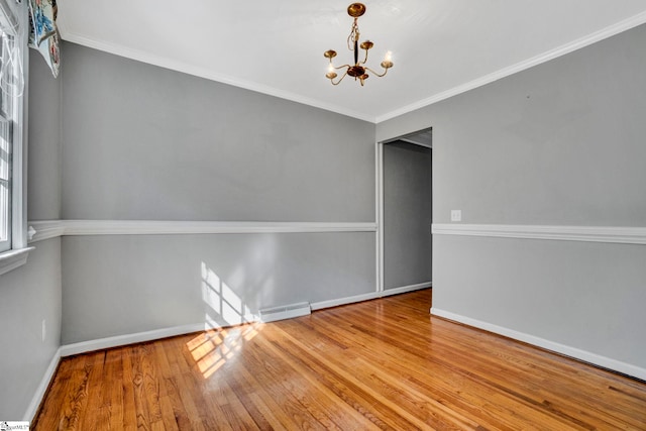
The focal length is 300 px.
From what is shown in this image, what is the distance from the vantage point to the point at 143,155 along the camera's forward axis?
8.55ft

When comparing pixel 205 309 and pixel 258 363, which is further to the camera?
pixel 205 309

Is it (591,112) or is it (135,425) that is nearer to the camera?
(135,425)

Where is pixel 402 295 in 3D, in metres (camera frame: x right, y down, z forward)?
(1.16, 1.17, 4.38)

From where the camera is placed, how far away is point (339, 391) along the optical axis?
191 cm

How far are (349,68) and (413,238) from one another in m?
3.13

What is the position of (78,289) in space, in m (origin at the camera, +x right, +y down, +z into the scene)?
(-1.93, 0.58, 2.36)

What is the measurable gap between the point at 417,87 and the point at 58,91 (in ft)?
10.5

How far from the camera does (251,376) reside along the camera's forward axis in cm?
207

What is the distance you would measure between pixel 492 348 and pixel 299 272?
2.02 m

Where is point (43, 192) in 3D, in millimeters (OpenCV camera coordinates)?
(-1783, -148, 1907)

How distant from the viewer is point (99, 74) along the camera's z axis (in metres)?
2.46

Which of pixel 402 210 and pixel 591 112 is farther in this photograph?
pixel 402 210

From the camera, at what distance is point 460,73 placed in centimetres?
292

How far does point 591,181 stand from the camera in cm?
233

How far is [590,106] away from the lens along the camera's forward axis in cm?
234

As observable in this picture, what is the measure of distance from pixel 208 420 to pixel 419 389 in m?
1.29

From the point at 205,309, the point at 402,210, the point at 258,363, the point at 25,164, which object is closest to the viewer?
the point at 25,164

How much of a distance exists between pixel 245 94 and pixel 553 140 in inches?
115

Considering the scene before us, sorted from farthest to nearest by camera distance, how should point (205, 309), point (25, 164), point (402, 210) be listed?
point (402, 210) → point (205, 309) → point (25, 164)

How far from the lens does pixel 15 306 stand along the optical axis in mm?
1422

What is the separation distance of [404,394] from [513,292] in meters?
1.60

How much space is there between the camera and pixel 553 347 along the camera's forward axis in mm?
2492
